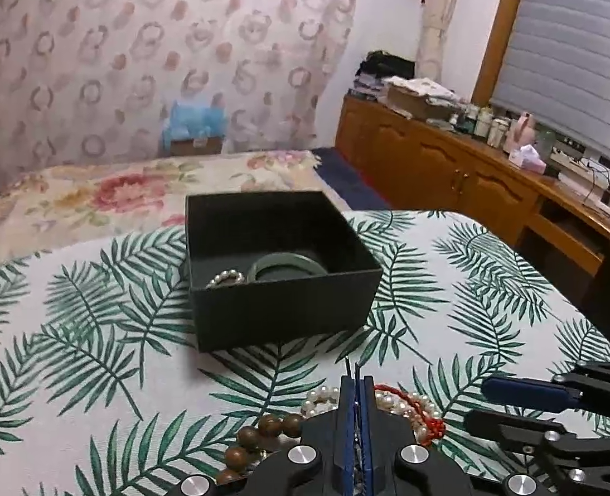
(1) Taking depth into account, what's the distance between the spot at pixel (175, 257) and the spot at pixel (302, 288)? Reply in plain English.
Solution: My estimate is 15.1 centimeters.
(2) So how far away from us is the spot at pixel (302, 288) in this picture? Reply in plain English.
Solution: 21.2 centimeters from the camera.
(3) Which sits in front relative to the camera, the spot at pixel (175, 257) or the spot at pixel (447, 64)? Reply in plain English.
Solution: The spot at pixel (175, 257) is closer to the camera.
